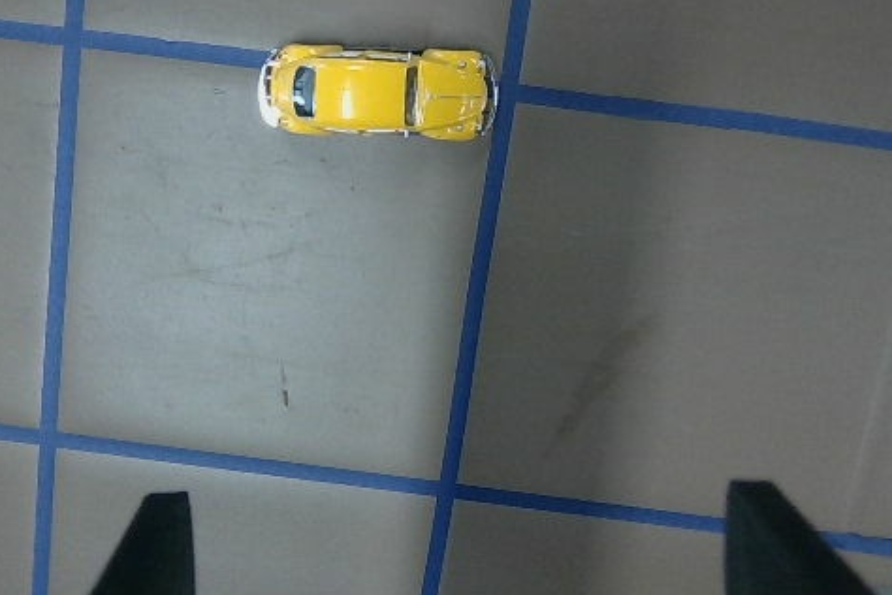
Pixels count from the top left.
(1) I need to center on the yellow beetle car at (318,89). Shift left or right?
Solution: Left, that's it.
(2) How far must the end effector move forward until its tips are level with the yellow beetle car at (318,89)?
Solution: 28.8 cm in the pointing direction.
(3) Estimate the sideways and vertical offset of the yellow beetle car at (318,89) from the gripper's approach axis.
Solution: Go 4.8 cm left and 7.9 cm up.
